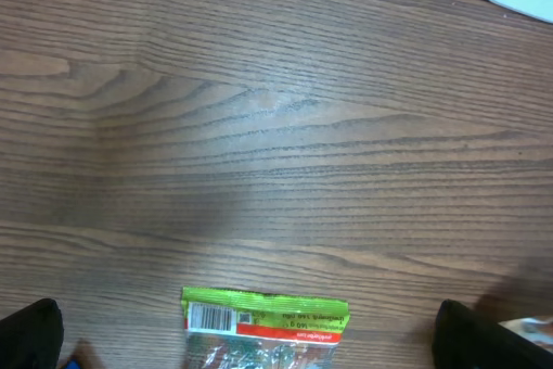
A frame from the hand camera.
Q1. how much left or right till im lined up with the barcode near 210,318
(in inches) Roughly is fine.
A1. Left: 1 inch

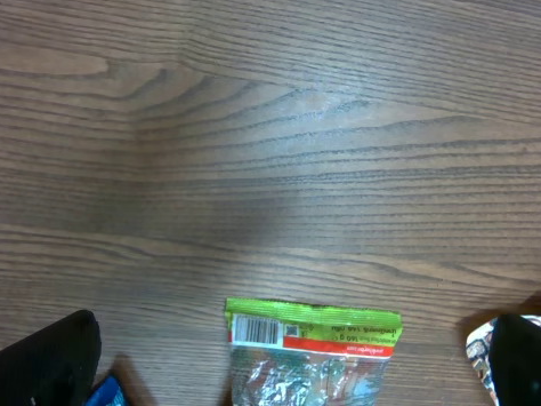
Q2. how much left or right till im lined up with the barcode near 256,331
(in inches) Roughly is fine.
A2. Left: 1 inch

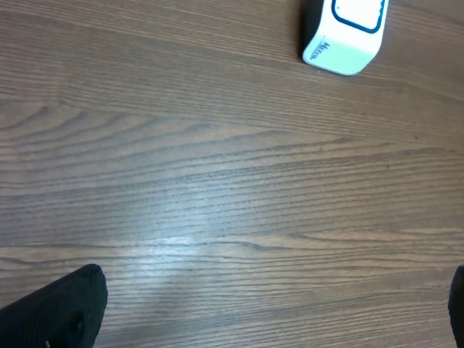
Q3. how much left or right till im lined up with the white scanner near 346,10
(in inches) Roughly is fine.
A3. Right: 3 inches

